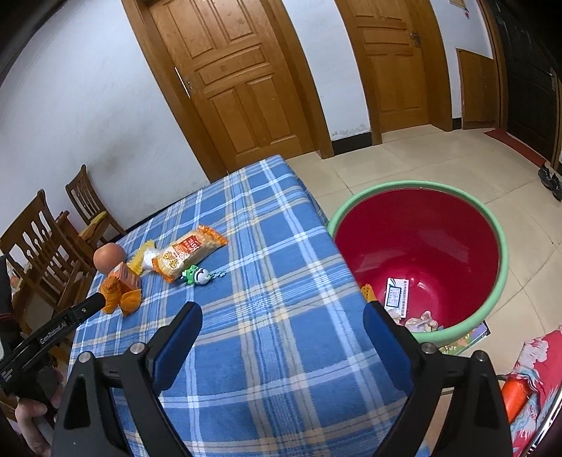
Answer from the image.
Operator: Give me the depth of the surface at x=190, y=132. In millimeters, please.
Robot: 1287
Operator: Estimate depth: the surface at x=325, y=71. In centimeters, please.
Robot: 108.9
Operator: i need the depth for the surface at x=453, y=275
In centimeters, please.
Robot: 30.2
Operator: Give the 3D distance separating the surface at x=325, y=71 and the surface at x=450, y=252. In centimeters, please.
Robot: 142.2
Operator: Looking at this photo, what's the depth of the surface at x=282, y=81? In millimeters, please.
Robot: 1282
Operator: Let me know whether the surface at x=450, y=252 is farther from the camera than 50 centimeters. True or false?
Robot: False.
